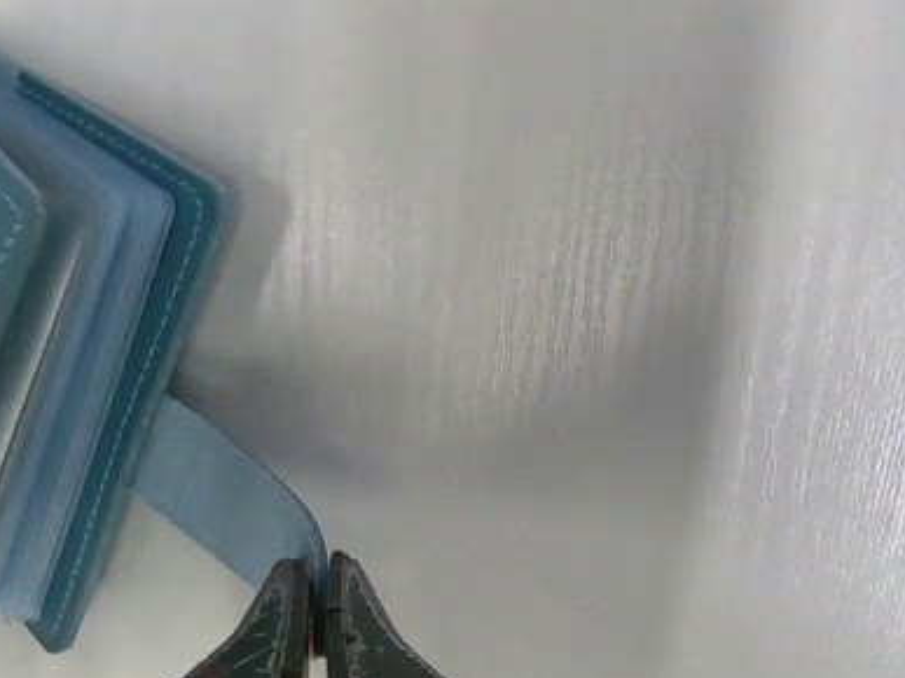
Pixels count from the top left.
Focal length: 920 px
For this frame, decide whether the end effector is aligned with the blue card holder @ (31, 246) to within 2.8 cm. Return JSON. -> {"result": false}
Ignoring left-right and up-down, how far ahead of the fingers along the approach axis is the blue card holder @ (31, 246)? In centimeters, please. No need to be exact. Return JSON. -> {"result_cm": 3}
